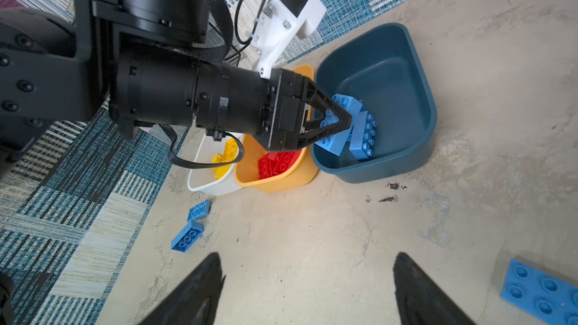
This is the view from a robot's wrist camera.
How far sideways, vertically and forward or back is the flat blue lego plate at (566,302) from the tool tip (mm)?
194 millimeters to the right, 84 millimeters down, 36 millimeters forward

